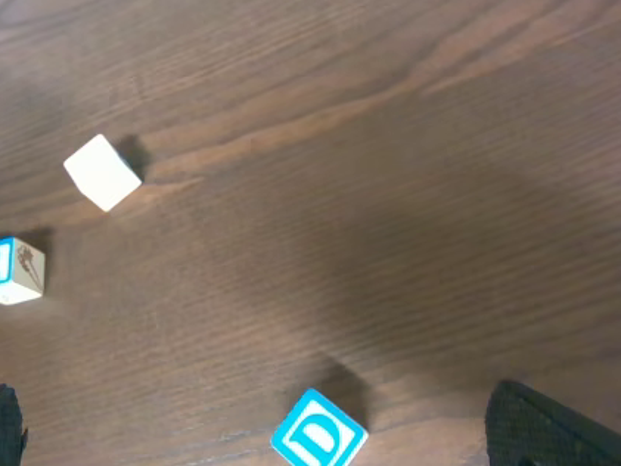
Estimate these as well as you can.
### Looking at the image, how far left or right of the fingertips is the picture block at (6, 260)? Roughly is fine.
0.14 metres left

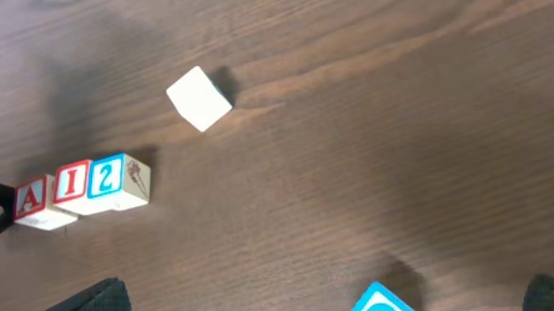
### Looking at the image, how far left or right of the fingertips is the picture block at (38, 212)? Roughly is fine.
0.20 metres left

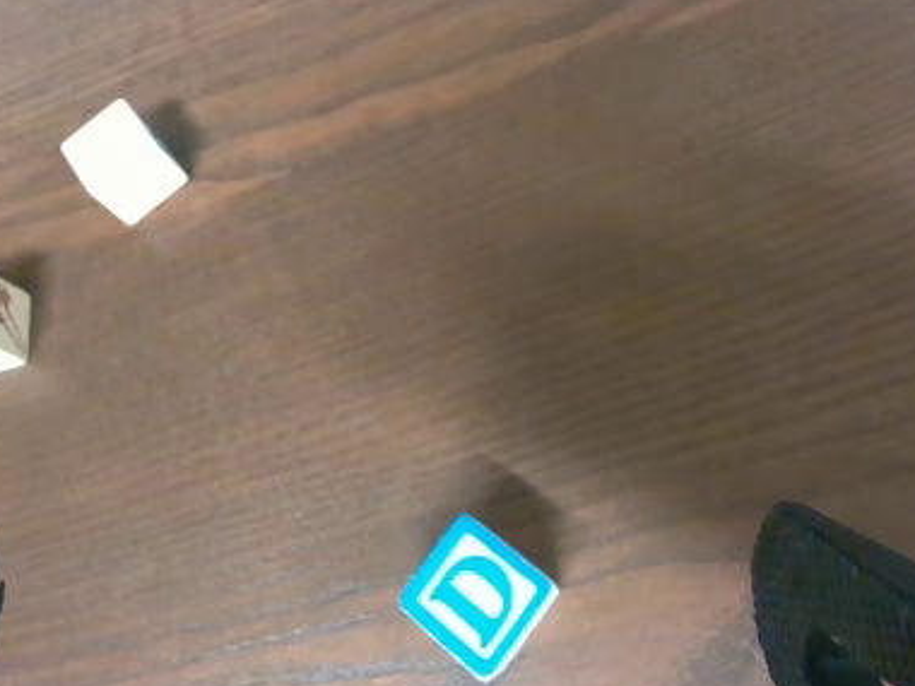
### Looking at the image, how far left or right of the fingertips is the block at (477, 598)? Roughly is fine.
0.03 metres right

